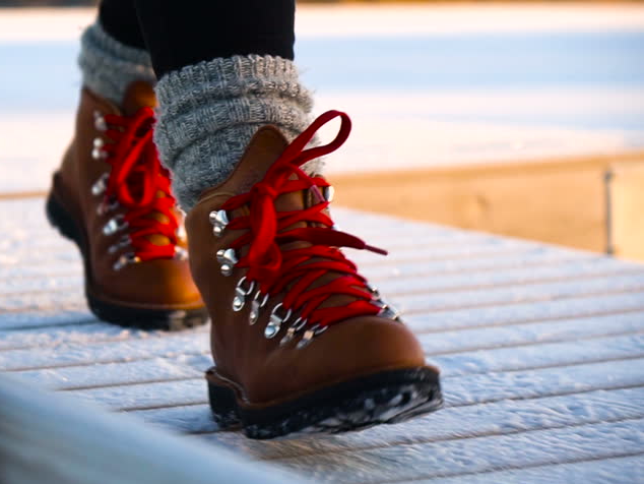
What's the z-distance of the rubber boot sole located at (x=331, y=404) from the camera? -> Roughly 120.4 cm from the viewpoint.
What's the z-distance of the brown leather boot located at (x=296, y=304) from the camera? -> Roughly 125.0 cm from the viewpoint.
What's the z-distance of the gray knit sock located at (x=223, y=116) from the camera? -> Roughly 132.5 cm from the viewpoint.
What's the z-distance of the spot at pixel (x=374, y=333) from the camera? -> Roughly 120.8 cm from the viewpoint.
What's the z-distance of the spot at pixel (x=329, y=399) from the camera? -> Roughly 120.5 cm from the viewpoint.
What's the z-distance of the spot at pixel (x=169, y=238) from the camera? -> Roughly 162.9 cm from the viewpoint.
